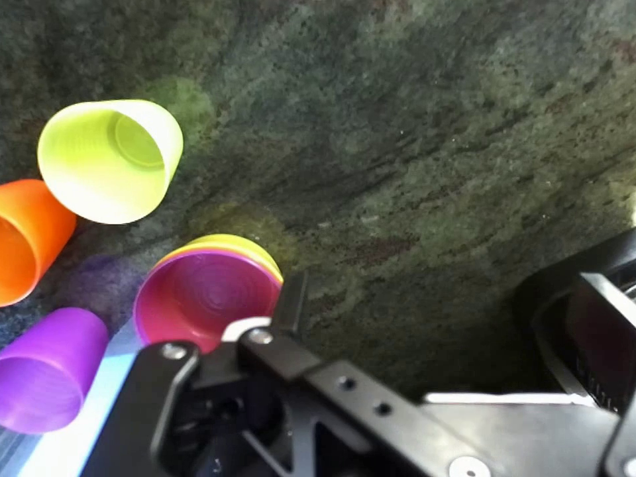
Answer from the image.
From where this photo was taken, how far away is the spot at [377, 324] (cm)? 46.1cm.
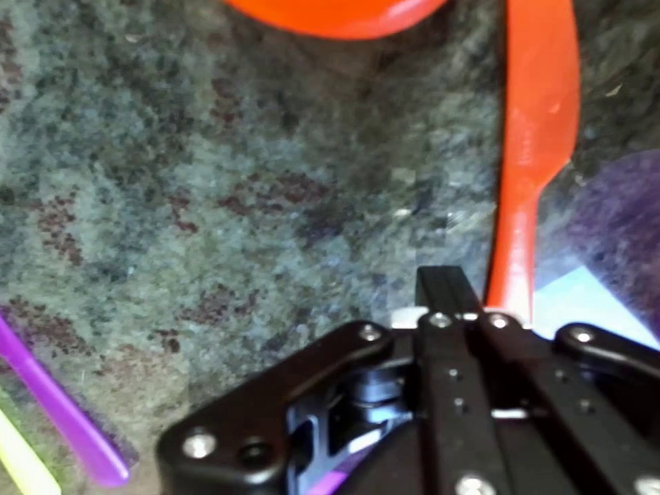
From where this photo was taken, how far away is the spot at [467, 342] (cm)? 11.8cm.
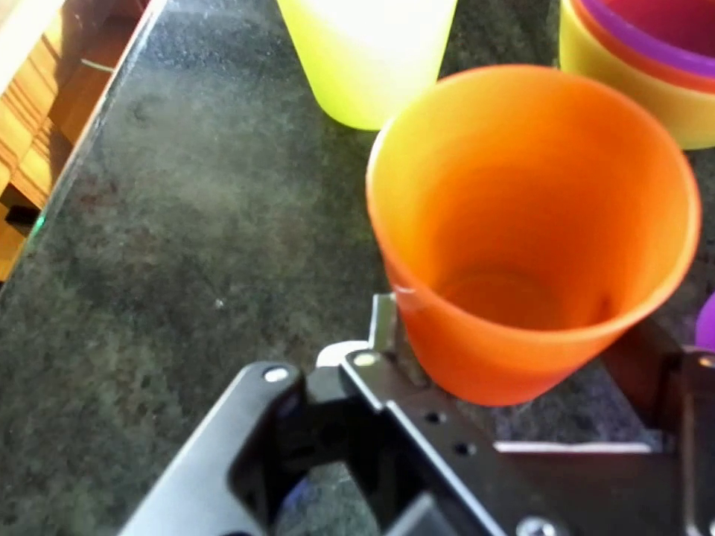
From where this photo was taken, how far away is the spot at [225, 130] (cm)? 25.7cm.
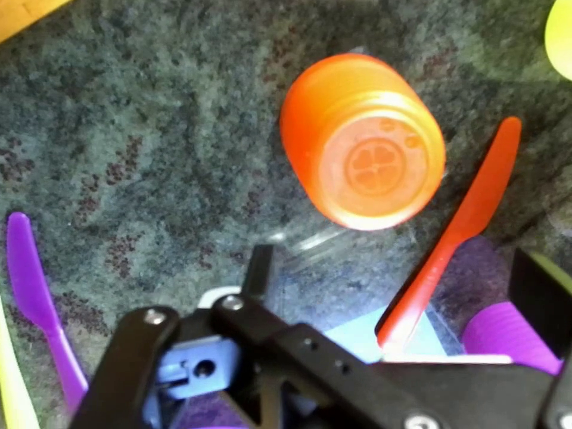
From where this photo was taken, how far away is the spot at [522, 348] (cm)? 23.9cm.
